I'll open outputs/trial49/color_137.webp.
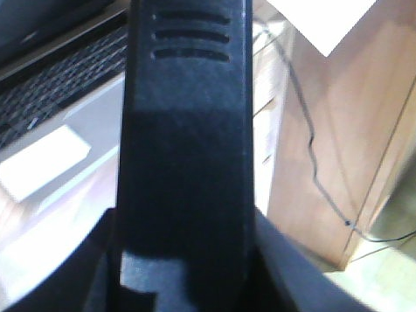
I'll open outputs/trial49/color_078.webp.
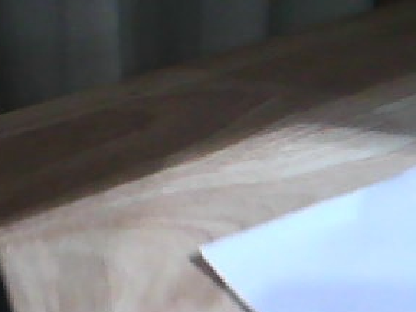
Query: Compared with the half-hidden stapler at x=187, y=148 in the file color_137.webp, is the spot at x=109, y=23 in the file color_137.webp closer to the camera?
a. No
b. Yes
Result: a.
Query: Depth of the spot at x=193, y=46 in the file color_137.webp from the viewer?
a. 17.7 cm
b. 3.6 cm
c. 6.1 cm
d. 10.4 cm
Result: d.
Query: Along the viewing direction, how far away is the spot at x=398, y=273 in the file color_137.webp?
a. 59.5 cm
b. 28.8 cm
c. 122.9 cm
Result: c.
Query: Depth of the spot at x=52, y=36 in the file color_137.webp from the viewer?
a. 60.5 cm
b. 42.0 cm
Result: a.
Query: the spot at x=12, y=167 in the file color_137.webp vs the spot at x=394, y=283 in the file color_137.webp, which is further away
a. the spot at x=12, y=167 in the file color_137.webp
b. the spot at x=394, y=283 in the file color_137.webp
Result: b.
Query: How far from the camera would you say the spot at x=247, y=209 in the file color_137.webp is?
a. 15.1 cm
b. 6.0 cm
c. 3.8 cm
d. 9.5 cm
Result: d.
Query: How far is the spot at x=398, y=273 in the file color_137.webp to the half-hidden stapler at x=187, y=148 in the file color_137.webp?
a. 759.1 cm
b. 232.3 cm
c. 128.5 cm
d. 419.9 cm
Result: c.
